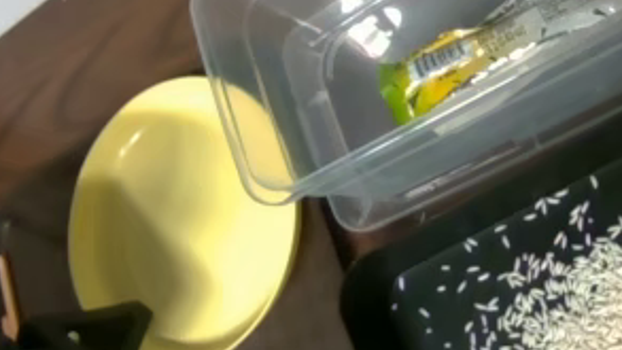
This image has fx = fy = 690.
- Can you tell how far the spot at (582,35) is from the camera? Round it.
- 0.25m
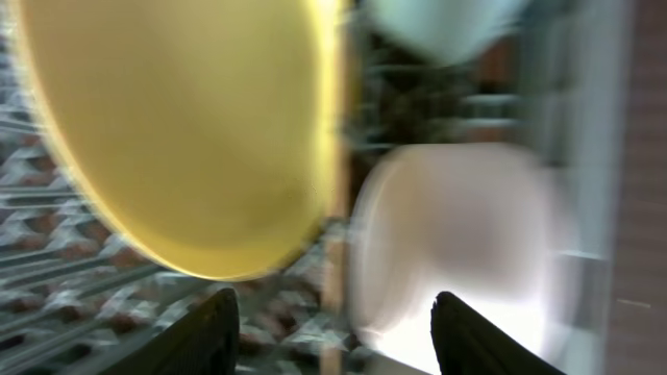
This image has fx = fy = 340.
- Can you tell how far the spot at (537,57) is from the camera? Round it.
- 0.22m
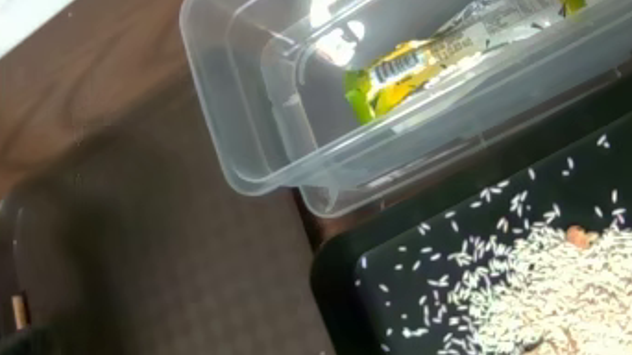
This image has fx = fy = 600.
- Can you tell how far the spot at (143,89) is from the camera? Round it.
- 0.49m
